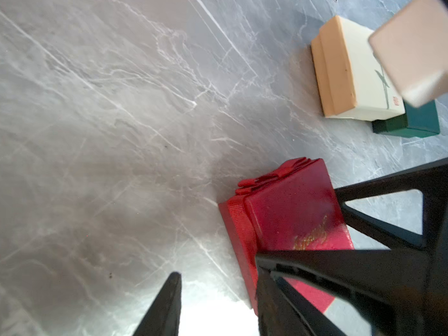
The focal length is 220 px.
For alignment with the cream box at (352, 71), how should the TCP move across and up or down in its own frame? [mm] Right by 122 millimetres and up by 67 millimetres
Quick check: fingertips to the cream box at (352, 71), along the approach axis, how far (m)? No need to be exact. About 0.15 metres
